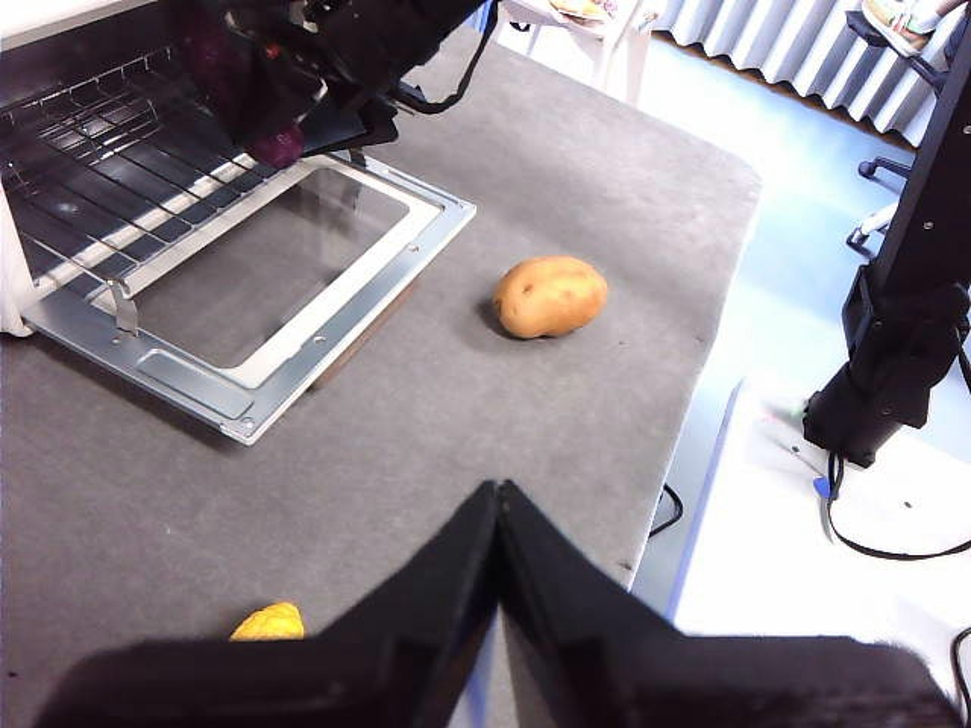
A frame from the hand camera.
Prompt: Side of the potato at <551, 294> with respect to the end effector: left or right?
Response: The potato at <551, 294> is positioned to the gripper's right.

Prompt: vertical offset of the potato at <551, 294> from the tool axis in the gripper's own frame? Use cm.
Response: The up/down move of the end effector in its own frame that lines it up with the potato at <551, 294> is 6 centimetres down.

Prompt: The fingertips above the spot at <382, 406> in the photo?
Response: No.

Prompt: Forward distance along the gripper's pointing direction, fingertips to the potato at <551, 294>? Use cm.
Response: The approach-axis offset between the TCP and the potato at <551, 294> is 40 centimetres.

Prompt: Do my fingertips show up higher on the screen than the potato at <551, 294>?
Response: No.

